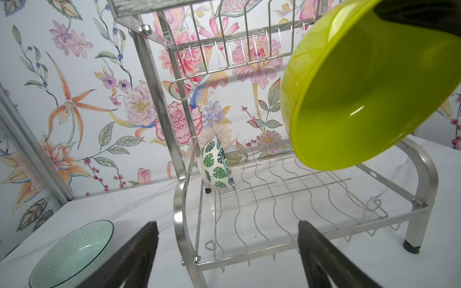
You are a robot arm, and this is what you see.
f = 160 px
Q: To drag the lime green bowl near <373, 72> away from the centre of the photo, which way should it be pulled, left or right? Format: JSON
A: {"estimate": "right"}
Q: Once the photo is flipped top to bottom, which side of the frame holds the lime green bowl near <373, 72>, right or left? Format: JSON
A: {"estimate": "right"}
